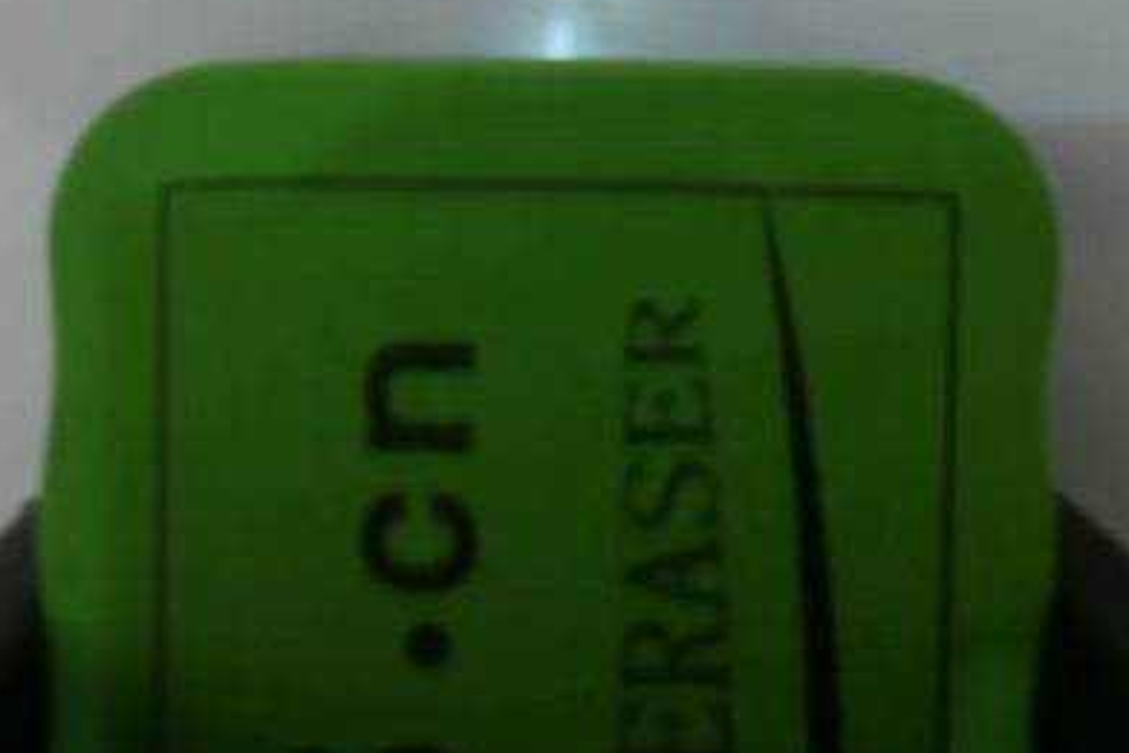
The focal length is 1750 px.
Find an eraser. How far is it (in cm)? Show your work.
Position in the image: (558, 434)
Endpoints: (47, 447), (1046, 447)
Size in pixels = 1046 - 47 = 999 px
True size ≈ 5.4 cm
Distance = focal length * true size / size in pixels = 1750 * 5.4 / 999 = 9.5 cm
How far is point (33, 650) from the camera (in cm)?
9.4
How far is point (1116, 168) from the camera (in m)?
0.132
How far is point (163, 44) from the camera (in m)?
0.133
